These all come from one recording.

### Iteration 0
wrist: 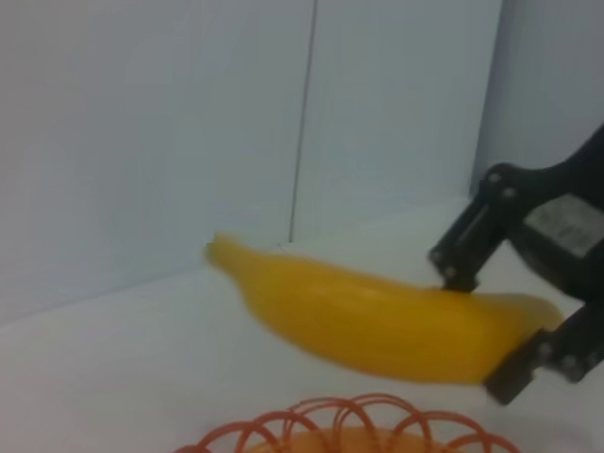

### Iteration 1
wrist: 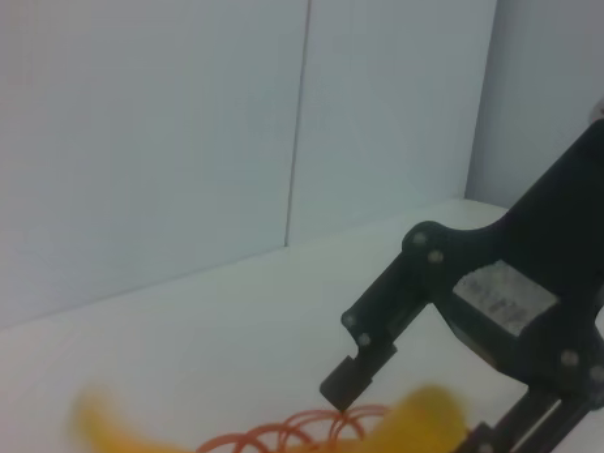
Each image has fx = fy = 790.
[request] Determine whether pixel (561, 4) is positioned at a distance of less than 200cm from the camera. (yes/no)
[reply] yes
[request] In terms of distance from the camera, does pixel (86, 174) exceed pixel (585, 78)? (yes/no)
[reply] no
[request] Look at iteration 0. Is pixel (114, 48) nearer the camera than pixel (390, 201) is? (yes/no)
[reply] yes
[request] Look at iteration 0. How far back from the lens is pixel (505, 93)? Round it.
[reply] around 100cm
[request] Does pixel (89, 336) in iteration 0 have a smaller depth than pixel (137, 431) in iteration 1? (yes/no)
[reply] no
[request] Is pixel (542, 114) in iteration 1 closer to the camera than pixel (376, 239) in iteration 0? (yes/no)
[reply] no
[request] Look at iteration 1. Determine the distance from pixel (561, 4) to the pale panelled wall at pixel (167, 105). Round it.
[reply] around 55cm
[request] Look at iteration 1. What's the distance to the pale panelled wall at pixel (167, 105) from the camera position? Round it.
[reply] around 59cm
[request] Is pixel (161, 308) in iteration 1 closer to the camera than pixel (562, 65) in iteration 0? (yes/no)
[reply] yes
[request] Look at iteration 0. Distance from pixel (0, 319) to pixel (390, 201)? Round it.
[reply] around 48cm
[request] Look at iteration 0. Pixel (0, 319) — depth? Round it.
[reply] around 54cm
